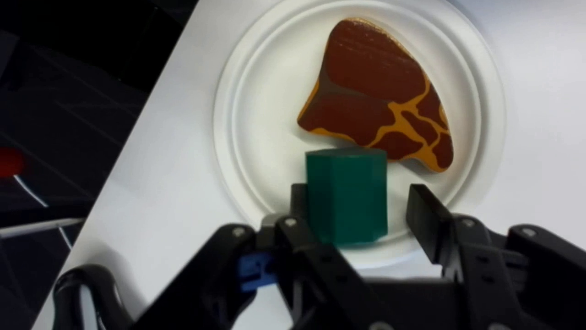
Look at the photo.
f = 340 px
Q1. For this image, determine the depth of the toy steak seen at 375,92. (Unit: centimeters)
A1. About 18 cm.

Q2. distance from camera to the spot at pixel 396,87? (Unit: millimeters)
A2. The depth is 178 mm.

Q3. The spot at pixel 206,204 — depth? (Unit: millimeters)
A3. About 197 mm.

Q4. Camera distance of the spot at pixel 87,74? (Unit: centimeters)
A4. Approximately 98 cm.

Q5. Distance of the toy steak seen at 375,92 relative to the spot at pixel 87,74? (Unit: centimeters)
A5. They're about 106 cm apart.

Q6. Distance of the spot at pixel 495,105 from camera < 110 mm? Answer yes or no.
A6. No

